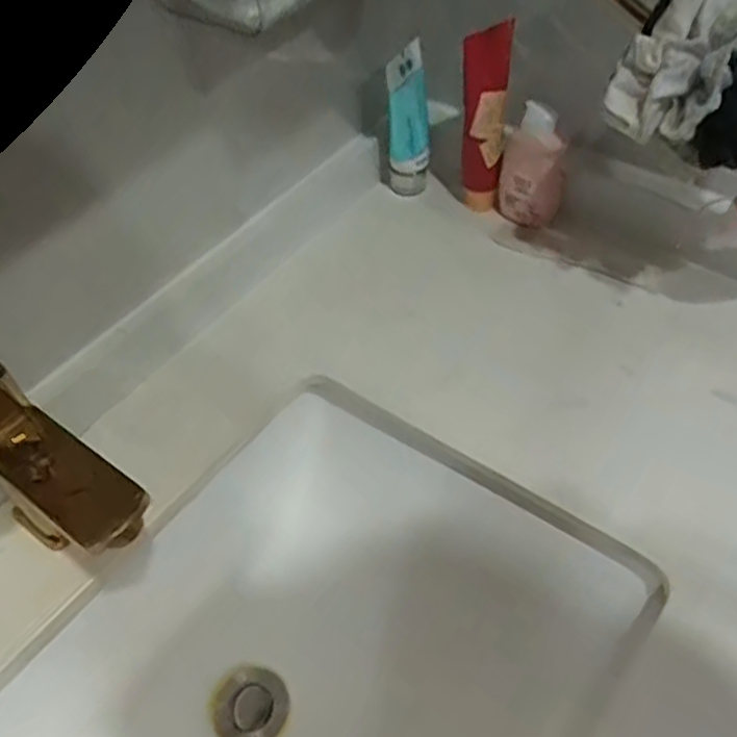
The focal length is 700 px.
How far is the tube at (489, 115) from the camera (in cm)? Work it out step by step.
Opposite edges: (489, 26), (472, 210)
Real size: about 16.1 cm
Size in the image = sqrt((489 - 472)^2 + (210 - 26)^2) = 185 px
Distance = focal length * real size / size in the image = 700 * 16.1 / 185 = 60.9 cm
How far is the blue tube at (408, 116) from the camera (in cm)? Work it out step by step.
Opposite edges: (406, 45), (411, 196)
Real size: about 14.0 cm
Size in the image = sqrt((411 - 406)^2 + (196 - 45)^2) = 151 px
Distance = focal length * real size / size in the image = 700 * 14.0 / 151 = 64.9 cm
